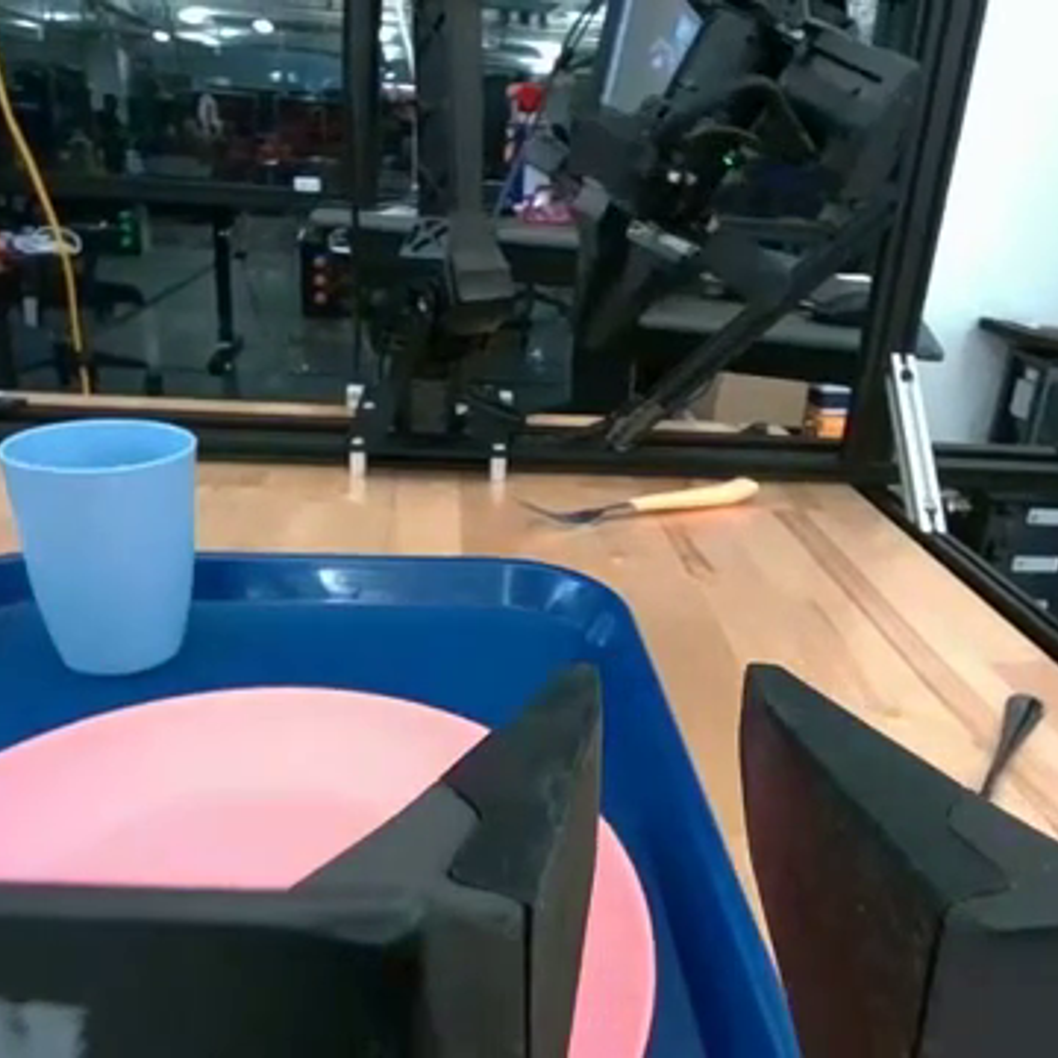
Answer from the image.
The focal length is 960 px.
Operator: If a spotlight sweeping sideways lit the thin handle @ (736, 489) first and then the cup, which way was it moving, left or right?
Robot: left
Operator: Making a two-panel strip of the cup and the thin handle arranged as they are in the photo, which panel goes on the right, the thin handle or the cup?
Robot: the thin handle
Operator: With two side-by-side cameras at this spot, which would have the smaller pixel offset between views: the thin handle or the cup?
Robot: the thin handle
